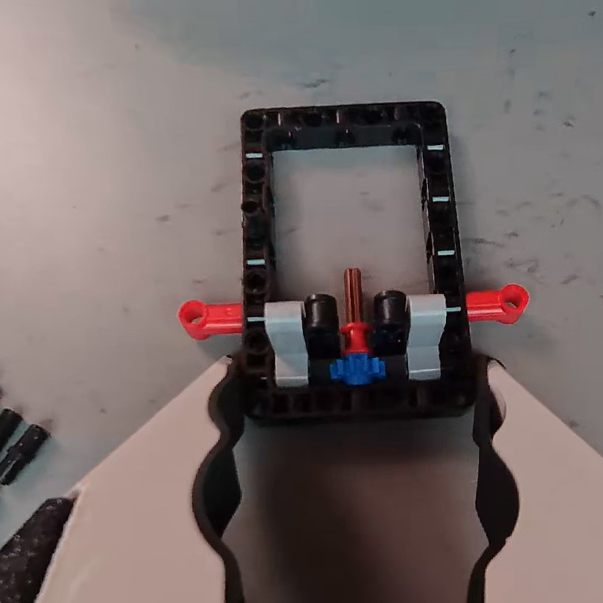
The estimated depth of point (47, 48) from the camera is 0.20 m.
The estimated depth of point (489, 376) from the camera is 0.12 m.
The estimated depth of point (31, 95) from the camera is 0.20 m.
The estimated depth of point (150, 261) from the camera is 0.17 m.
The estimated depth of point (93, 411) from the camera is 0.16 m.
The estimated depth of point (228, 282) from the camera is 0.17 m.
